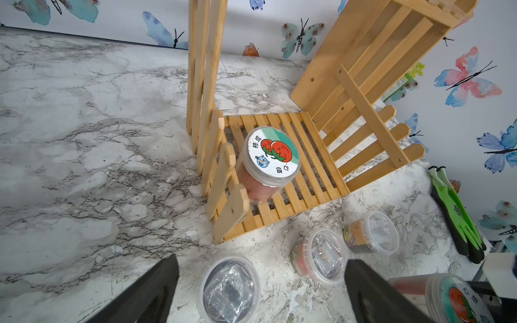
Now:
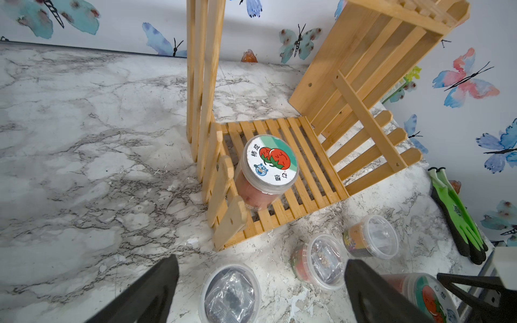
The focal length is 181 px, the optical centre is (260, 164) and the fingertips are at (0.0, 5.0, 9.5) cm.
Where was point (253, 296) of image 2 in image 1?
[252, 289]
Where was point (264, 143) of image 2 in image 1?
[266, 135]
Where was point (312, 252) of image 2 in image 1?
[312, 247]
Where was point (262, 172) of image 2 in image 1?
[263, 164]
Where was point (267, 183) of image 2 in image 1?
[268, 175]
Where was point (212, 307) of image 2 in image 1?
[210, 299]
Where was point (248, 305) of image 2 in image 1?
[248, 298]
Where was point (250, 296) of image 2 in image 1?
[249, 289]
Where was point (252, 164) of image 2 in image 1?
[253, 156]
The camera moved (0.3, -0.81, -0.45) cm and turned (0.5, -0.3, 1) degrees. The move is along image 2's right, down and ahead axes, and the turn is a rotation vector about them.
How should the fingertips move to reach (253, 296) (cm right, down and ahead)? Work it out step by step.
In image 1: (252, 289)
Lens distortion: small
Corrected for the turn = (252, 289) rotated by (-0.5, 0.3, -1) degrees = (255, 291)
Shift in y = 291 - 296 = -5 px, too small to triangulate
Depth by eye ≈ 20.4 cm
Right of the camera ≈ -0.9 cm
Down from the camera ≈ 13.9 cm
From the fingertips = (right, down, depth) - fingertips = (-0.9, 13.9, 20.4) - (0.0, 5.0, 9.5) = (-0.9, 8.9, 10.9) cm
If I closed now, would that point be between the fingertips? no
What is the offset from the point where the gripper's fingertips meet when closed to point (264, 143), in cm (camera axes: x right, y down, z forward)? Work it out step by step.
In image 1: (266, 135)
Lens distortion: small
Corrected for the turn = (266, 135) rotated by (-0.5, 0.3, -1) degrees = (266, 137)
Shift in y = 137 - 143 = -6 px, too small to triangulate
Depth by eye ≈ 25.7 cm
Right of the camera ≈ 0.6 cm
Down from the camera ≈ -2.7 cm
From the fingertips = (right, down, depth) - fingertips = (0.6, -2.7, 25.7) - (0.0, 5.0, 9.5) = (0.6, -7.7, 16.2) cm
If I closed now, would that point be between the fingertips? no
